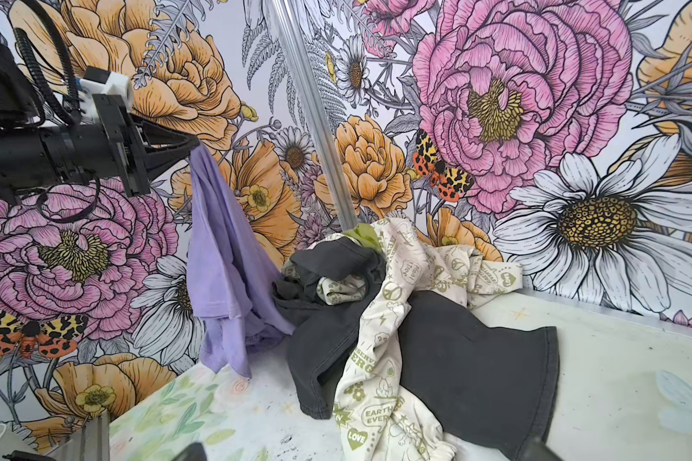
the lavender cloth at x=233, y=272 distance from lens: 444 mm.
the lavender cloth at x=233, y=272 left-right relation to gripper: Left.
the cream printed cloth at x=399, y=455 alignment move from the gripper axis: Right: 47 mm and down: 266 mm.
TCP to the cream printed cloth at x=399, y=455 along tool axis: 192 mm.
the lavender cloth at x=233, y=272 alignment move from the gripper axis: Left: 179 mm and down: 106 mm.
